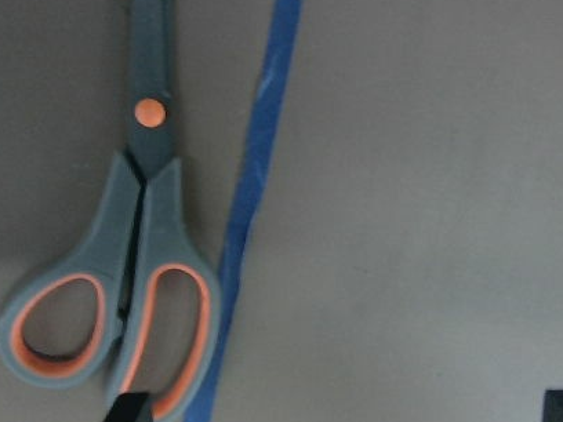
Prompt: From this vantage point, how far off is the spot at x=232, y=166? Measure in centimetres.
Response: Around 23.8 centimetres

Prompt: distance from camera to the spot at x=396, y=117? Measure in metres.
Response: Around 0.241 metres

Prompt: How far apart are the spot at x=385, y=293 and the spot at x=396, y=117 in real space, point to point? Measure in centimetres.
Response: Around 7.0 centimetres

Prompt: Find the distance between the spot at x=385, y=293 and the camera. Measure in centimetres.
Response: Around 25.5 centimetres

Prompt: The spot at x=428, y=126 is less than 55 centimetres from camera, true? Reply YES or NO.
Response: YES

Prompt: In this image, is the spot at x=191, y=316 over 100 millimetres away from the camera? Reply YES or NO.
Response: YES

